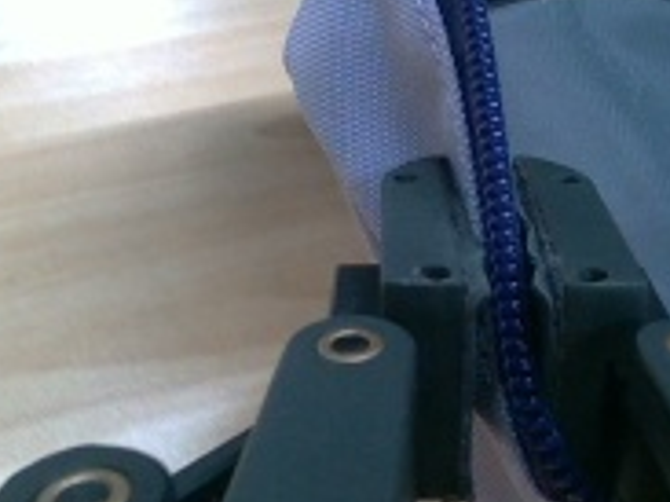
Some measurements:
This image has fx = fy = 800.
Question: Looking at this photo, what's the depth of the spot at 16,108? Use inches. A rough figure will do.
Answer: 10 inches

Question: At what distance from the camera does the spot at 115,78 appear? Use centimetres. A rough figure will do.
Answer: 26 centimetres

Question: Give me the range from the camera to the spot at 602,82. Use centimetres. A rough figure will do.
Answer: 17 centimetres

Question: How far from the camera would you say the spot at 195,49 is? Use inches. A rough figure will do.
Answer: 11 inches

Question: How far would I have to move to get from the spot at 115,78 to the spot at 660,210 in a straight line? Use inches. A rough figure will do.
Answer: 7 inches

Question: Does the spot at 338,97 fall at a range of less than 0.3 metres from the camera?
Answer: Yep

